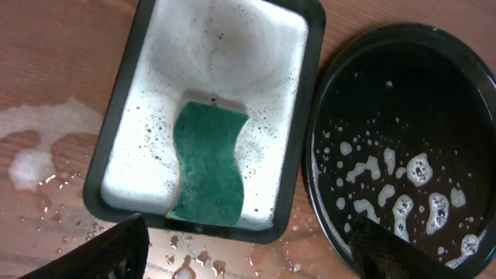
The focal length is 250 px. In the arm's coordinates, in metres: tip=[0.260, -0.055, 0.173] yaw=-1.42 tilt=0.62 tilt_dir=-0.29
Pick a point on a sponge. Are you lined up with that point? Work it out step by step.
Sponge: pixel (207, 167)
Where the gripper would land if it went straight down: (202, 190)
Gap right in the image: about 0.004 m
Gap up in the image: about 0.022 m
Image right, in the arm's axes = (cos(yaw), sin(yaw)) = (cos(-1.42), sin(-1.42)) = (0.150, -0.989)
Image up, in the arm's axes = (-sin(yaw), cos(yaw)) = (0.989, 0.150)
Move = gap right * image right + gap up * image up = 0.004 * (0.150, -0.989) + 0.022 * (0.989, 0.150) = (0.022, -0.001) m
Goal = tip + move = (0.260, -0.055) + (0.022, -0.001) = (0.282, -0.056) m
Distance to move = sqrt(0.022^2 + (-0.001)^2) = 0.022 m
Lined up (within 0.02 m)? 0.022 >= 0.02, so no
